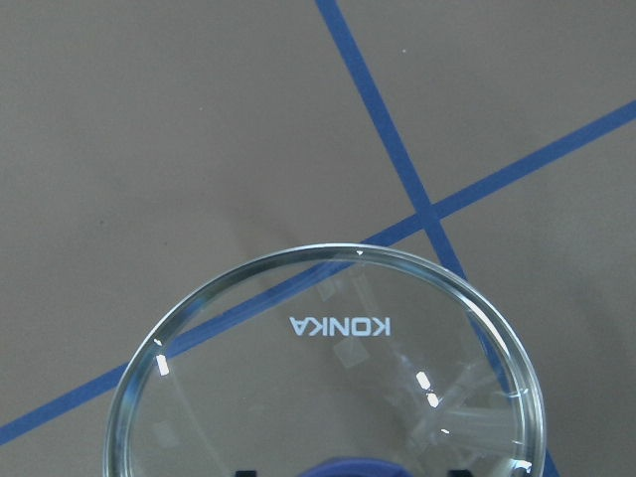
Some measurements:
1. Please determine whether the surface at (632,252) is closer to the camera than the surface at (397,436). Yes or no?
No
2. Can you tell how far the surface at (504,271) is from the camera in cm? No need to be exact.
It's about 28 cm away.
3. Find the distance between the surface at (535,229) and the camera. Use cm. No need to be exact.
Its depth is about 28 cm.
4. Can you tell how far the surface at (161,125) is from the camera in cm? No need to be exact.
Looks like 26 cm.
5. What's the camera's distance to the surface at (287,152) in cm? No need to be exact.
Roughly 26 cm from the viewpoint.
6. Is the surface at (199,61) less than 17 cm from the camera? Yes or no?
No
